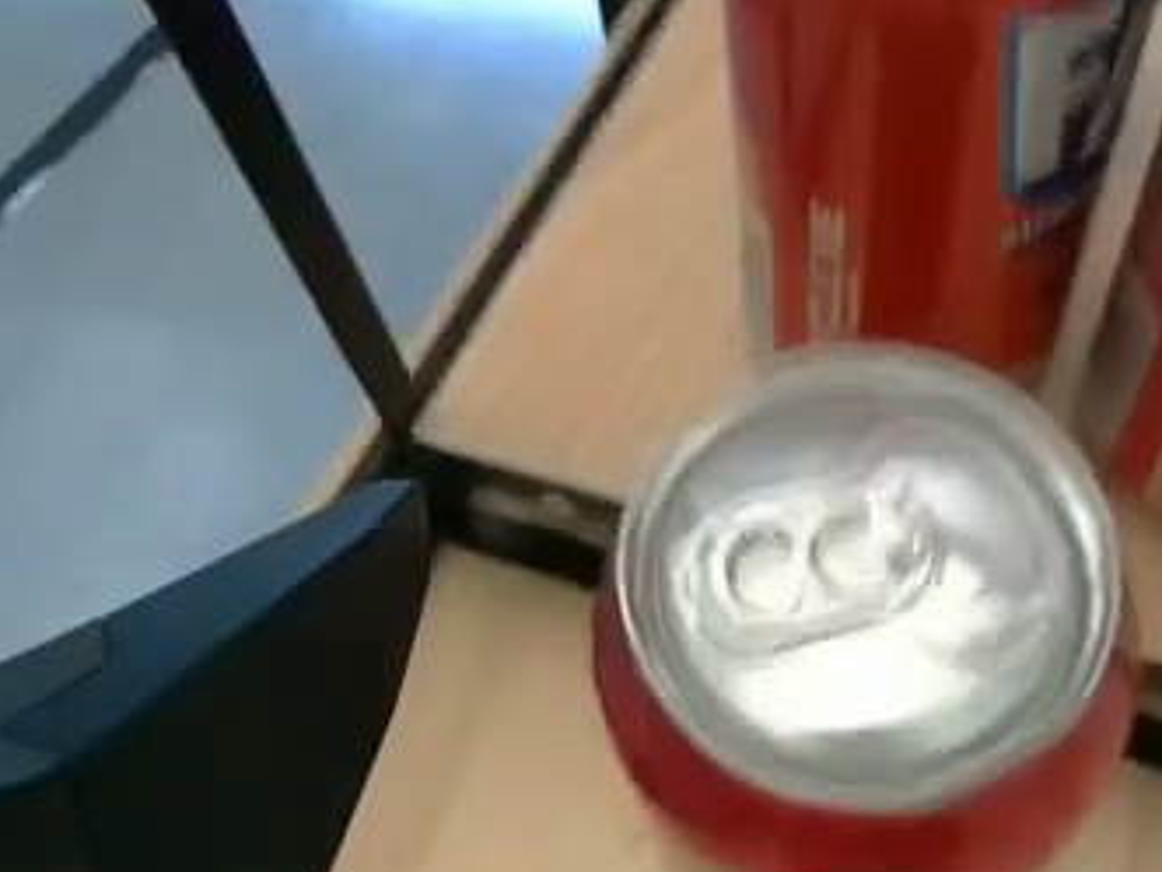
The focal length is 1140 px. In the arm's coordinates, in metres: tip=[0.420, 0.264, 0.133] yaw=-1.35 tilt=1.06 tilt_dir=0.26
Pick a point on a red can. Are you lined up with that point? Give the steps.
Red can: pixel (866, 607)
Spot straight below the gripper: (831, 605)
Gap right in the image ≈ 0.003 m
Gap up in the image ≈ -0.001 m
Image right, in the arm's axes = (cos(yaw), sin(yaw)) = (cos(-1.35), sin(-1.35)) = (0.219, -0.976)
Image up, in the arm's axes = (-sin(yaw), cos(yaw)) = (0.976, 0.219)
Move = gap right × image right + gap up × image up = 0.003 × (0.219, -0.976) + (-0.001) × (0.976, 0.219) = (0.000, -0.003) m
New position = tip + move = (0.420, 0.264) + (0.000, -0.003) = (0.420, 0.261) m
Distance to move = √(0.000² + (-0.003)²) = 0.003 m
Lined up (within 0.02 m)? 0.003 < 0.02, so yes
